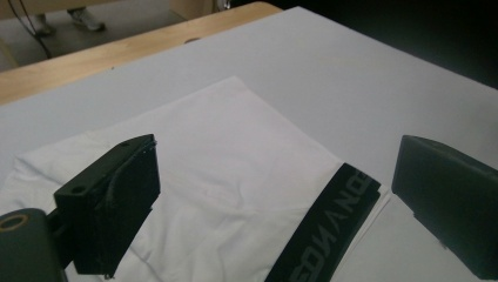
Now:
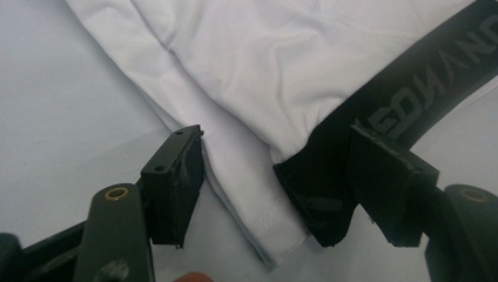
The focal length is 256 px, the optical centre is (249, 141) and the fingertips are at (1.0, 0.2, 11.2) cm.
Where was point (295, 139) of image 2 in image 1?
out of view
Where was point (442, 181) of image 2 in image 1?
out of view
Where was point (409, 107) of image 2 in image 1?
[314, 260]
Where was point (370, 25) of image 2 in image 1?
[277, 206]
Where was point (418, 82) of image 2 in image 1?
[316, 240]
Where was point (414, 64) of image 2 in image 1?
[310, 226]
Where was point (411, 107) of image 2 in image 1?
[316, 260]
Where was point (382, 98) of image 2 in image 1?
[294, 259]
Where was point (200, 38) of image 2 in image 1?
[167, 251]
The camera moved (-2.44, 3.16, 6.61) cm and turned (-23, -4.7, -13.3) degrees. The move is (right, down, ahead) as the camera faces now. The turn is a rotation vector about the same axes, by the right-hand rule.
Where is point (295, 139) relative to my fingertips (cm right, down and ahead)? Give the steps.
Match in image 1: out of view, so can't triangulate
Depth by eye ≈ 9.5 cm
Right of the camera = (x − centre x) × depth ÷ focal length = (295 − 249) × 9.5 ÷ 256 = 1.7 cm
Down from the camera = (y − centre y) × depth ÷ focal length = (139 − 141) × 9.5 ÷ 256 = -0.1 cm
Offset = (right, down, depth) − fingertips = (1.7, -0.1, 9.5) − (1.0, 0.2, 11.2) = (0.7, -0.3, -1.7) cm
Between the fingers? yes
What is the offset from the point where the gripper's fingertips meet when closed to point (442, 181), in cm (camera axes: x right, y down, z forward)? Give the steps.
Match in image 1: out of view, so can't triangulate
Depth by eye ≈ 12.2 cm
Right of the camera = (x − centre x) × depth ÷ focal length = (442 − 249) × 12.2 ÷ 256 = 9.2 cm
Down from the camera = (y − centre y) × depth ÷ focal length = (181 − 141) × 12.2 ÷ 256 = 1.9 cm
Offset = (right, down, depth) − fingertips = (9.2, 1.9, 12.2) − (1.0, 0.2, 11.2) = (8.2, 1.7, 1.0) cm
Between the fingers? no
